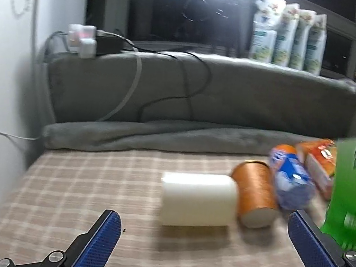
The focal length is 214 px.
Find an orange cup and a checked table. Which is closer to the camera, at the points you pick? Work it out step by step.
Orange cup: at (254, 193), depth: about 28.0 cm
Checked table: at (105, 184), depth: about 33.4 cm
Comparison: 28.0 < 33.4
Closer: orange cup
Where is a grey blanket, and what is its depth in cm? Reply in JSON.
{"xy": [175, 136], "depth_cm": 44.4}
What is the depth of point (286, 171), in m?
0.331
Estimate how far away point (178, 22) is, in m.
1.036
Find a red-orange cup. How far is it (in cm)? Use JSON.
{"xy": [320, 163], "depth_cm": 36.3}
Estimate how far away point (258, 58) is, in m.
0.602
